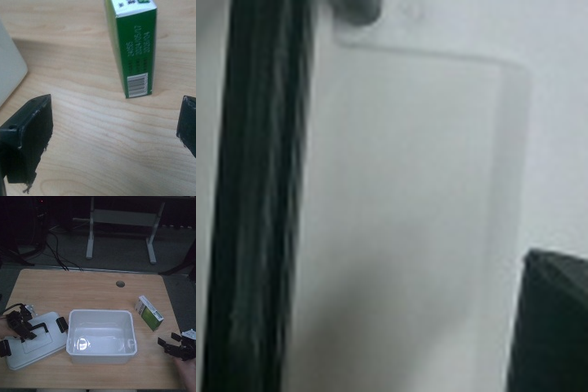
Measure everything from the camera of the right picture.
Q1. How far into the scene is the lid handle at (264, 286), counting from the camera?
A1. approximately 9.3 cm

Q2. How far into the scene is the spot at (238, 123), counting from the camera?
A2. approximately 9.3 cm

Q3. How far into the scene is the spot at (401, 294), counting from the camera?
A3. approximately 14.6 cm

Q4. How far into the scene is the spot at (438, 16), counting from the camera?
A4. approximately 15.0 cm

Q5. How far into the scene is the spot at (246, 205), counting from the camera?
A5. approximately 9.1 cm

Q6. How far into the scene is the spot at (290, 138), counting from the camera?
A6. approximately 9.9 cm

